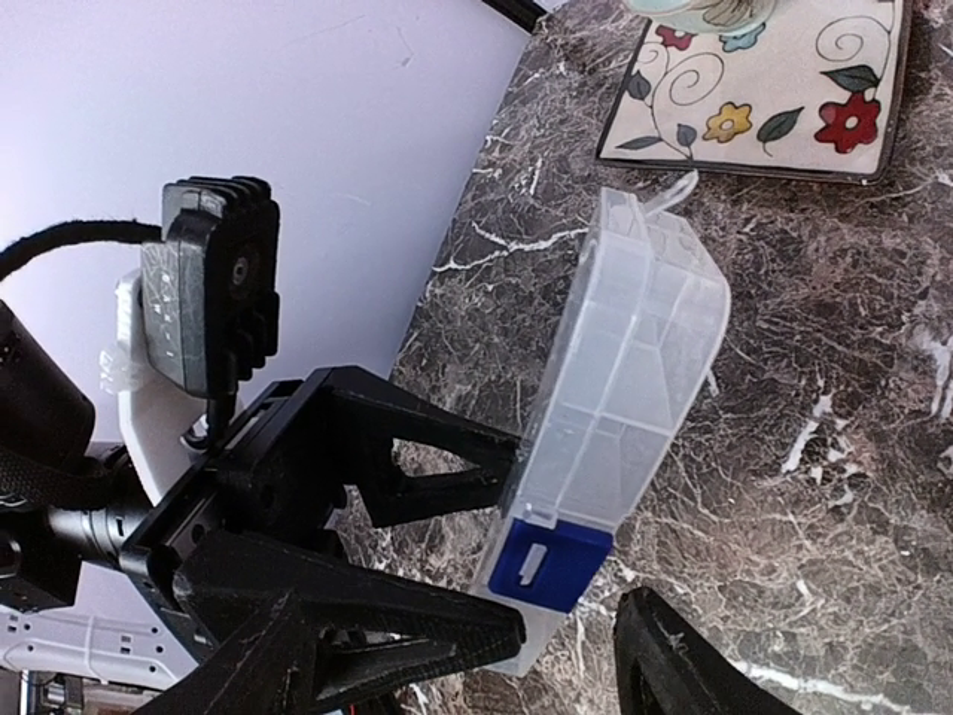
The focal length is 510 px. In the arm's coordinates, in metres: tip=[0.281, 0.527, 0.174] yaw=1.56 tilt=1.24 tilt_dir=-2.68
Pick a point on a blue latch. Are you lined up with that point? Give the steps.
Blue latch: pixel (547, 566)
Where the gripper would land if lowered vertically: (535, 618)
Offset right in the picture ≈ 0.014 m
Offset up in the picture ≈ 0.010 m
Picture right, in the arm's axes = (cos(yaw), sin(yaw)) = (cos(1.56), sin(1.56)) = (0.011, 1.000)
Picture up, in the arm's axes = (-sin(yaw), cos(yaw)) = (-1.000, 0.011)
Move = offset right × picture right + offset up × picture up = 0.014 × (0.011, 1.000) + 0.010 × (-1.000, 0.011) = (-0.010, 0.014) m
Goal = tip + move = (0.281, 0.527) + (-0.010, 0.014) = (0.271, 0.541) m
Length of the move = √((-0.010)² + 0.014²) = 0.017 m
Lined up (within 0.02 m)? 0.017 < 0.02, so yes
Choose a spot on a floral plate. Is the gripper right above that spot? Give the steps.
Floral plate: pixel (795, 97)
Where the gripper would land if lowered vertically: (535, 618)
Offset right in the picture ≈ 0.111 m
Offset up in the picture ≈ 0.228 m
Picture right, in the arm's axes = (cos(yaw), sin(yaw)) = (cos(1.56), sin(1.56)) = (0.011, 1.000)
Picture up, in the arm's axes = (-sin(yaw), cos(yaw)) = (-1.000, 0.011)
Move = offset right × picture right + offset up × picture up = 0.111 × (0.011, 1.000) + 0.228 × (-1.000, 0.011) = (-0.227, 0.114) m
Goal = tip + move = (0.281, 0.527) + (-0.227, 0.114) = (0.054, 0.641) m
Length of the move = √((-0.227)² + 0.114²) = 0.254 m
Lined up (within 0.02 m)? 0.254 ≥ 0.02, so no
